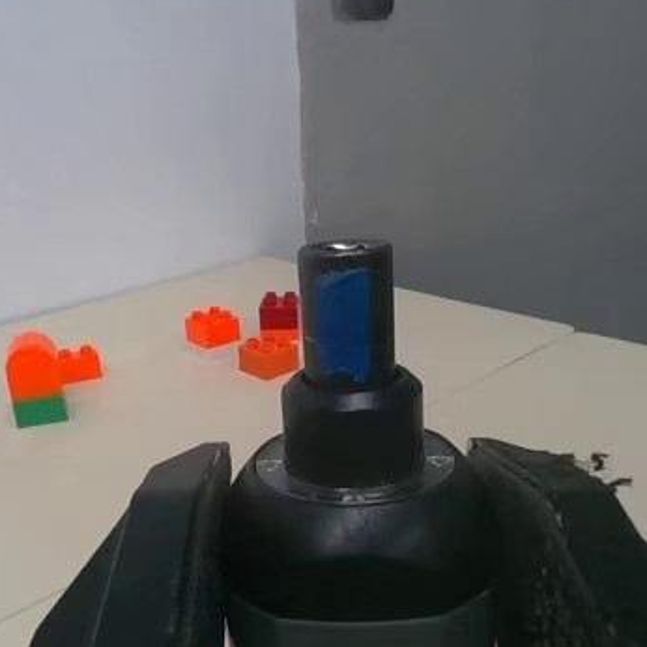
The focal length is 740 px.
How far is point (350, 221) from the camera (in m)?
0.831
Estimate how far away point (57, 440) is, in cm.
44.7
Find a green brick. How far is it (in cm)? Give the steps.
Location: (47, 410)
Opposite edges: (16, 415), (66, 408)
Apparent size = √((66 − 16)² + (415 − 408)²) = 50 px
Physical size ≈ 3.1 cm
Depth = focal length × physical size / apparent size = 740 × 3.1 / 50 = 45.9 cm
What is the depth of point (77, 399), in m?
0.503
